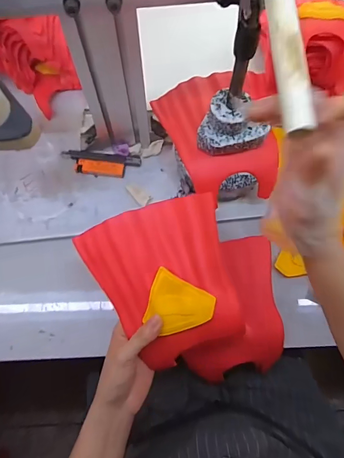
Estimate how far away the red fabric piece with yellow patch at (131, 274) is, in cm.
40.5
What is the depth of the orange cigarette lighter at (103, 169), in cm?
55.3
